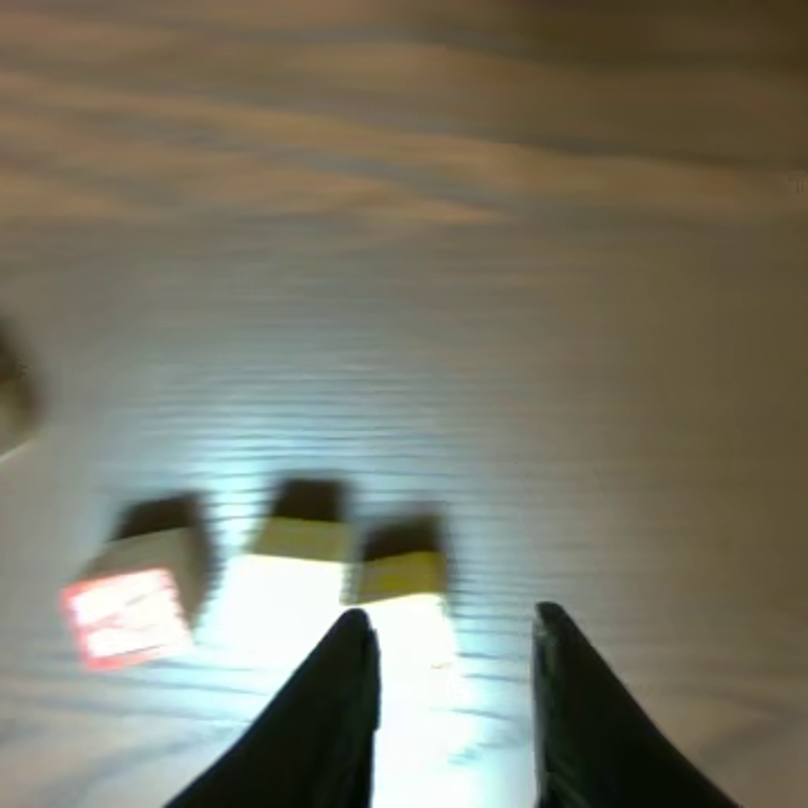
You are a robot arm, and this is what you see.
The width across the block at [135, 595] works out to 4 cm.
